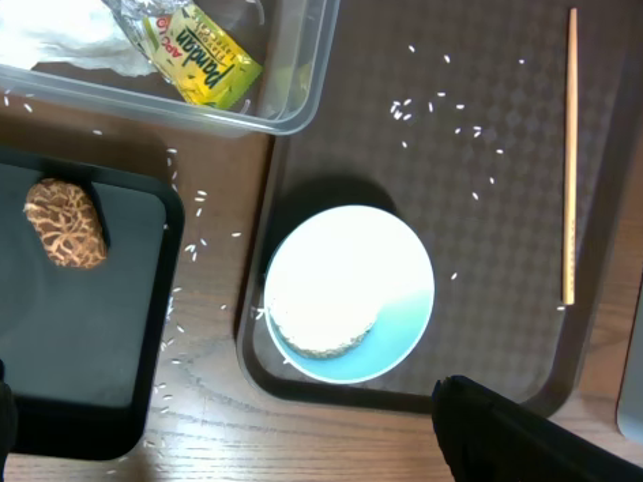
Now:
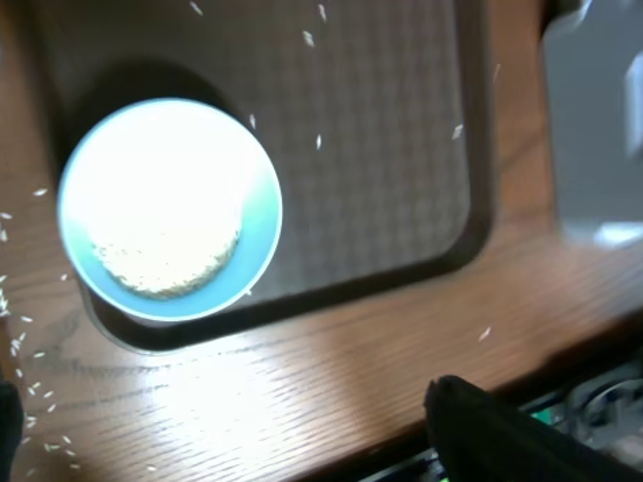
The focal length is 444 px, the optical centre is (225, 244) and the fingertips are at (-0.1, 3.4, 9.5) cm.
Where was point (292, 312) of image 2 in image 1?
[381, 406]
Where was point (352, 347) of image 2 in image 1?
[415, 456]
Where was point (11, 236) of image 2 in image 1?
[199, 259]
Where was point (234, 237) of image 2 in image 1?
[367, 327]
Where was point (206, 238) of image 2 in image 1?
[348, 320]
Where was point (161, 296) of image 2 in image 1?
[304, 353]
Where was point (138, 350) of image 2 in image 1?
[258, 389]
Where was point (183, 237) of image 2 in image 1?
[332, 312]
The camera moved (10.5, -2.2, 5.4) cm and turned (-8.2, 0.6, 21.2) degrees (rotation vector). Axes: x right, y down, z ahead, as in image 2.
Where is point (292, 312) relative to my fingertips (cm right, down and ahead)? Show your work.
Match in image 1: (381, 406)
Lens distortion: small
Corrected for the turn = (381, 406) rotated by (8.2, -0.6, -21.2) degrees = (406, 275)
Parallax in x = 406 - 292 = 114 px
Pixels from centre = 406 - 225 = 181 px
Depth = (focal length * move right - pixels from centre * move ahead) / parallax = (444 * 10.5 - 181 * 5.4) / 114 = (4662 - 977.4) / 114 = 3684.6 / 114 = 32.3 cm
Right of the camera = (x - centre x) * depth / focal length = (292 - 225) * 32.3 / 444 = 4.9 cm
Down from the camera = (y - centre y) * depth / focal length = (312 - 244) * 32.3 / 444 = 4.9 cm
Offset = (right, down, depth) - fingertips = (4.9, 4.9, 32.3) - (-0.1, 3.4, 9.5) = (5.0, 1.5, 22.8) cm
Between the fingers? no
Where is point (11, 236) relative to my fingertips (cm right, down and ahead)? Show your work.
Match in image 1: (199, 259)
Lens distortion: small
Corrected for the turn = (199, 259) rotated by (8.2, -0.6, -21.2) degrees = (190, 206)
Parallax in x = 190 - 11 = 179 px
Pixels from centre = 190 - 225 = -35 px
Depth = (focal length * move right - pixels from centre * move ahead) / parallax = (444 * 10.5 - (-35) * 5.4) / 179 = (4662 - (-189)) / 179 = 4851 / 179 = 27.1 cm
Right of the camera = (x - centre x) * depth / focal length = (11 - 225) * 27.1 / 444 = -13.1 cm
Down from the camera = (y - centre y) * depth / focal length = (236 - 244) * 27.1 / 444 = -0.5 cm
Offset = (right, down, depth) - fingertips = (-13.1, -0.5, 27.1) - (-0.1, 3.4, 9.5) = (-13.0, -3.9, 17.6) cm
Between the fingers? no
